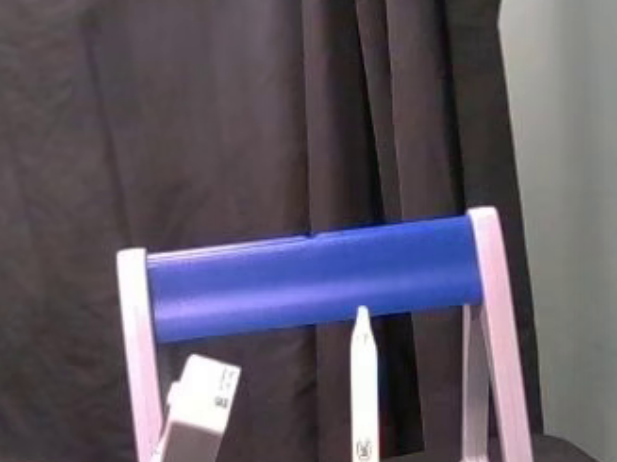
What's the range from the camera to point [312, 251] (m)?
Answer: about 0.578 metres
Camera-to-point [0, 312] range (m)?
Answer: about 1.335 metres
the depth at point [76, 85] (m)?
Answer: about 1.264 metres
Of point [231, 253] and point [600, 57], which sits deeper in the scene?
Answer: point [600, 57]
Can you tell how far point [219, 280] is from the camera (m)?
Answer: about 0.571 metres
